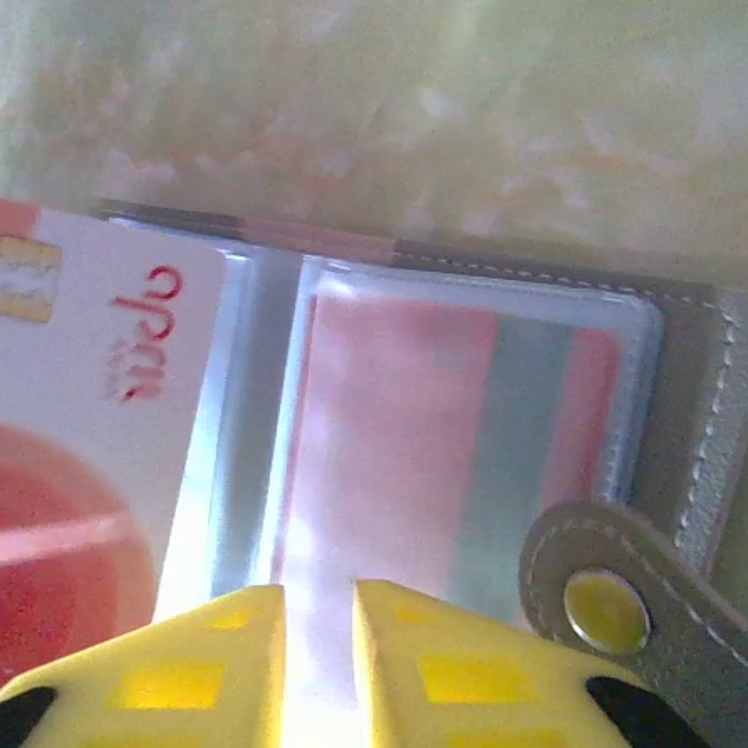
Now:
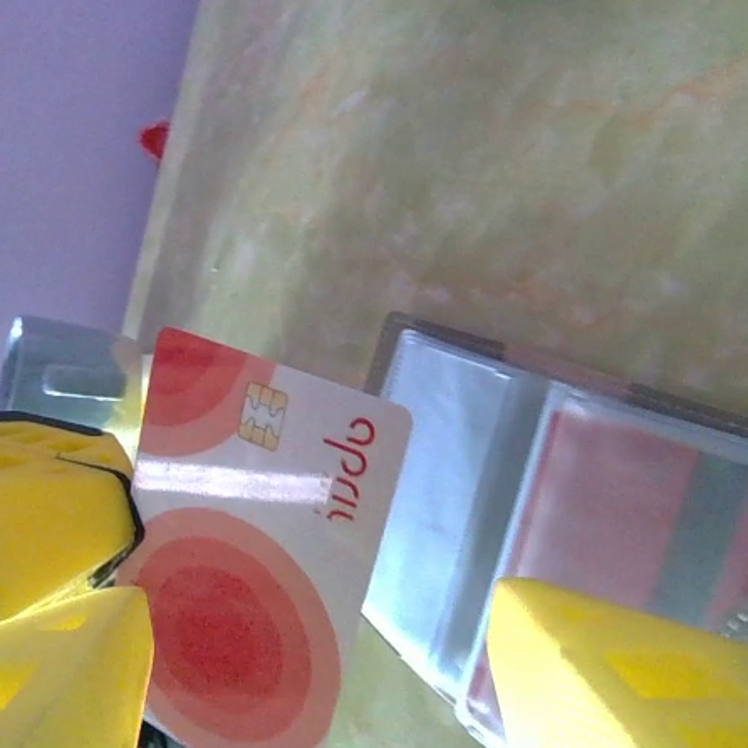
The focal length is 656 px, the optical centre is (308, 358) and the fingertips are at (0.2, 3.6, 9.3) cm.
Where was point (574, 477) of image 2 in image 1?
[346, 379]
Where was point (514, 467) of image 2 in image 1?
[268, 380]
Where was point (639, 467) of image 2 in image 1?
[426, 348]
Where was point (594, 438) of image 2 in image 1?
[365, 322]
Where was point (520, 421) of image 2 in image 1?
[267, 316]
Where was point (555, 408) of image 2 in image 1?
[312, 291]
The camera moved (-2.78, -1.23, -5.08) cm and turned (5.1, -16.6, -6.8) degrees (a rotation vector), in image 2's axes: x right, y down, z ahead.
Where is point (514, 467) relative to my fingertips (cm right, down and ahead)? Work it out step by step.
Same point in image 1: (268, 380)
Lens distortion: small
With the camera's turn undone = (268, 380) rotated by (-5.1, 16.6, 6.8) degrees = (455, 447)
Parallax in x = 455 − 514 = -59 px
Pixels from centre = 455 − 308 = 147 px
Depth = (focal length × move right − pixels from centre × move ahead) / parallax = (656 × (-2.78) − 147 × (-5.08)) / (-59) = (-1823.68 − (-746.76)) / (-59) = -1076.92 / (-59) = 18.3 cm
Right of the camera = (x − centre x) × depth / focal length = (514 − 308) × 18.3 / 656 = 5.7 cm
Down from the camera = (y − centre y) × depth / focal length = (467 − 358) × 18.3 / 656 = 3.0 cm
Offset = (right, down, depth) − fingertips = (5.7, 3.0, 18.3) − (0.2, 3.6, 9.3) = (5.5, -0.6, 9.0) cm
Would the fingertips close on that exact spot? no
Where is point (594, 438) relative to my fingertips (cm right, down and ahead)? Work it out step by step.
Same point in image 1: (365, 322)
Lens distortion: small
With the camera's turn undone = (365, 322) rotated by (-5.1, 16.6, 6.8) degrees = (568, 400)
Parallax in y = 400 − 438 = -38 px
Pixels from centre = 400 − 358 = 42 px
Depth = (focal length × move down − pixels from centre × move ahead) / parallax = (656 × (-1.23) − 42 × (-5.08)) / (-38) = (-806.88 − (-213.36)) / (-38) = -593.52 / (-38) = 15.6 cm
Right of the camera = (x − centre x) × depth / focal length = (594 − 308) × 15.6 / 656 = 6.8 cm
Down from the camera = (y − centre y) × depth / focal length = (438 − 358) × 15.6 / 656 = 1.9 cm
Offset = (right, down, depth) − fingertips = (6.8, 1.9, 15.6) − (0.2, 3.6, 9.3) = (6.6, -1.7, 6.3) cm
Would the fingertips close on that exact spot? no
